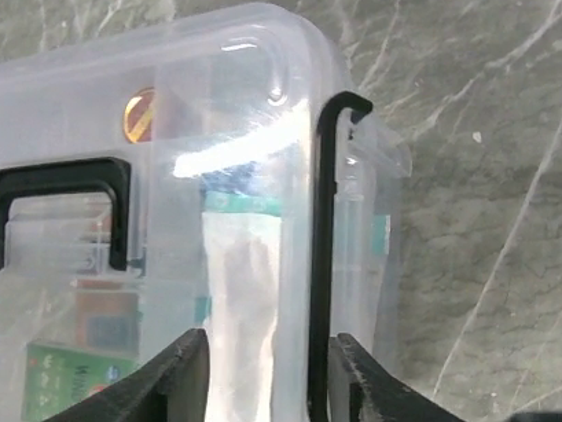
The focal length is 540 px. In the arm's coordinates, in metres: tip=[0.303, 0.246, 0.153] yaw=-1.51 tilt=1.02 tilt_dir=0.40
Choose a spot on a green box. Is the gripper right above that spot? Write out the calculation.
Green box: at (63, 374)
Where the gripper would land: (306, 336)
Error right in the picture ~ -0.104 m
Error up in the picture ~ -0.019 m
Picture right, in the arm's axes = (cos(yaw), sin(yaw)) = (cos(-1.51), sin(-1.51)) = (0.061, -0.998)
Picture up, in the arm's axes = (-sin(yaw), cos(yaw)) = (0.998, 0.061)
Move = error right * picture right + error up * picture up = -0.104 * (0.061, -0.998) + (-0.019) * (0.998, 0.061) = (-0.025, 0.103) m
Goal = tip + move = (0.303, 0.246) + (-0.025, 0.103) = (0.278, 0.349) m
Length of the move = sqrt((-0.025)**2 + 0.103**2) = 0.106 m
Lined up (within 0.02 m)? 0.106 >= 0.02, so no
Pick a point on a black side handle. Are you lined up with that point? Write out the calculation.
Black side handle: at (100, 175)
Where the gripper would land: (306, 336)
Error right in the picture ~ -0.077 m
Error up in the picture ~ 0.056 m
Picture right, in the arm's axes = (cos(yaw), sin(yaw)) = (cos(-1.51), sin(-1.51)) = (0.061, -0.998)
Picture up, in the arm's axes = (-sin(yaw), cos(yaw)) = (0.998, 0.061)
Move = error right * picture right + error up * picture up = -0.077 * (0.061, -0.998) + 0.056 * (0.998, 0.061) = (0.051, 0.080) m
Goal = tip + move = (0.303, 0.246) + (0.051, 0.080) = (0.354, 0.326) m
Length of the move = sqrt(0.051**2 + 0.080**2) = 0.095 m
Lined up (within 0.02 m)? 0.095 >= 0.02, so no
